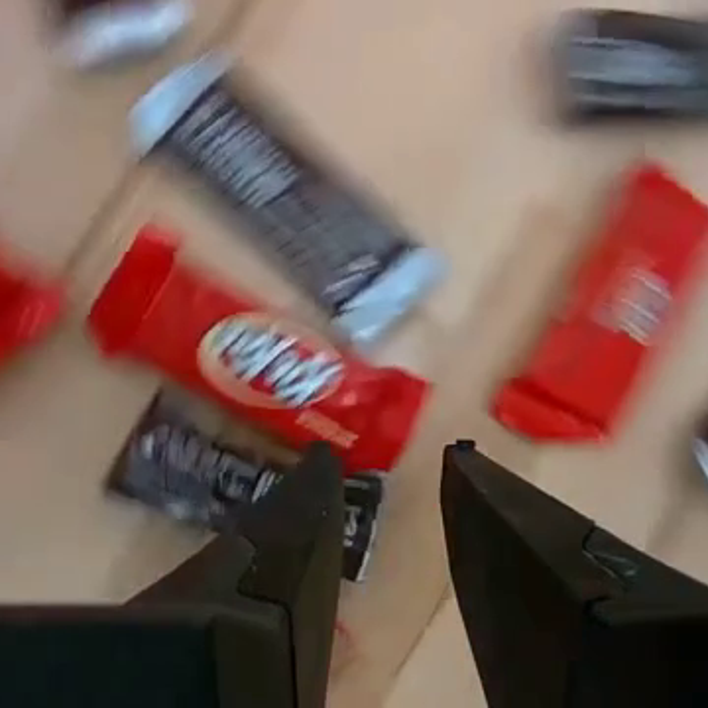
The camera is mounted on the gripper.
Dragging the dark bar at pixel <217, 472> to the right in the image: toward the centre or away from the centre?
toward the centre
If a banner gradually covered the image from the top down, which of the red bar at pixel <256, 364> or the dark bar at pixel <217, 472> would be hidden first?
the red bar
